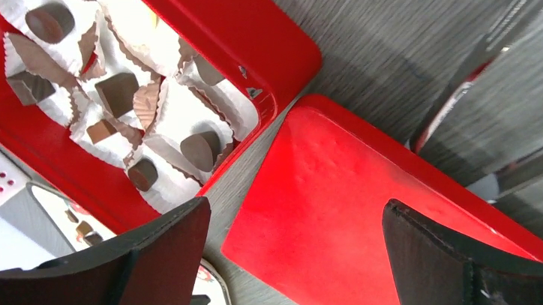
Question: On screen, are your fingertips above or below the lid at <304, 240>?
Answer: In the frame, the fingertips are above the lid at <304, 240>.

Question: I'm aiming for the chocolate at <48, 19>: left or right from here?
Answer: Looks like left.

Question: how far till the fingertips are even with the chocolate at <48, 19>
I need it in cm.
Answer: 13.9cm in the pointing direction.

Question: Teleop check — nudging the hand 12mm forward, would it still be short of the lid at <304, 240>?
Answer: yes

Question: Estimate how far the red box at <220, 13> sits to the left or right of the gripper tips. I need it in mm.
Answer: Something like 32mm left.

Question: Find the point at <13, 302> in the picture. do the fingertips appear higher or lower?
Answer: In the picture, the fingertips appear higher than the point at <13, 302>.

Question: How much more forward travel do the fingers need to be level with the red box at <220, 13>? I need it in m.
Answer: Looks like 0.063m.

